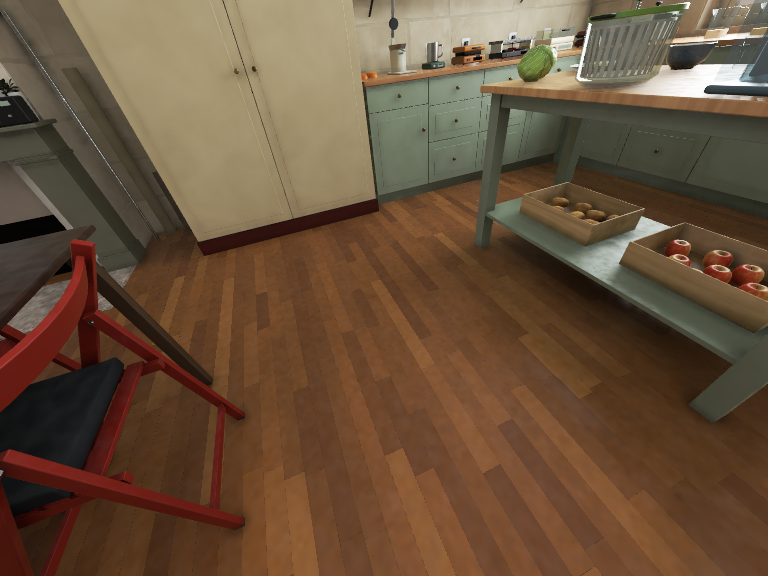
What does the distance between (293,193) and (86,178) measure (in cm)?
130.7

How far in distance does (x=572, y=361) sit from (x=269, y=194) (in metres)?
2.095

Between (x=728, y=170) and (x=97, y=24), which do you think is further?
(x=728, y=170)

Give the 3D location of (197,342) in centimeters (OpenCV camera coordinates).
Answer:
(-95.3, 27.9, 145.9)

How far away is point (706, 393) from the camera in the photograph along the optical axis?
0.928 m

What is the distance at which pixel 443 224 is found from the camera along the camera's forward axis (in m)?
2.171

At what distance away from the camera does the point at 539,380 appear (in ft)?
3.658

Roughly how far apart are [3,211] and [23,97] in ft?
2.528

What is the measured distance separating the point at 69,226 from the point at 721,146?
4.390m

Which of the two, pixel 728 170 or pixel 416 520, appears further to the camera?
pixel 728 170

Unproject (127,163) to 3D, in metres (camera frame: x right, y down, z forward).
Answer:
(-1.932, -0.938, 2.150)

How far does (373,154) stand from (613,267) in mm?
1782

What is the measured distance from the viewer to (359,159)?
2173mm

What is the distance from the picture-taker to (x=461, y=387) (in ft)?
3.689

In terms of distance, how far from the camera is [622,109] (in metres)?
0.918

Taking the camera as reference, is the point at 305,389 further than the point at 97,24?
No

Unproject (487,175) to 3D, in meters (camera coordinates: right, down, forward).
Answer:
(0.578, -0.628, 1.593)

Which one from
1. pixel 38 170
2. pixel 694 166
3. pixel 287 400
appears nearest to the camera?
pixel 287 400

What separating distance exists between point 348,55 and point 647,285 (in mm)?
2030

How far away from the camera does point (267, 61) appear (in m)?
1.671

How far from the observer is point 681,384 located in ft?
3.439

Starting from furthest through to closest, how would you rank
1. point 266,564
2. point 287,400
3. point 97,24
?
point 97,24 > point 287,400 > point 266,564

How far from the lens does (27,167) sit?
1661 millimetres
